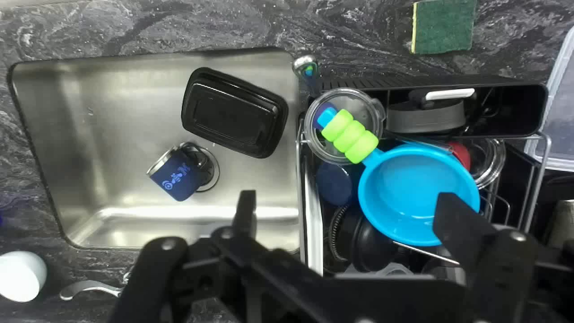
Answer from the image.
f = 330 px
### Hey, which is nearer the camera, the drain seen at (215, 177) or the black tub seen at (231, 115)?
black tub

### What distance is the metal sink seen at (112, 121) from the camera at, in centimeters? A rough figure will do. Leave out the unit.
75

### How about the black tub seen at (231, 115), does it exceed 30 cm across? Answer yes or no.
no

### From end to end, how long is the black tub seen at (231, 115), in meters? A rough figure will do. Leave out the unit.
0.21

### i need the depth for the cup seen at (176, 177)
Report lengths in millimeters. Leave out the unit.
709

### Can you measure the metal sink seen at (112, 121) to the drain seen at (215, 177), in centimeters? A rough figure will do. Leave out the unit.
26

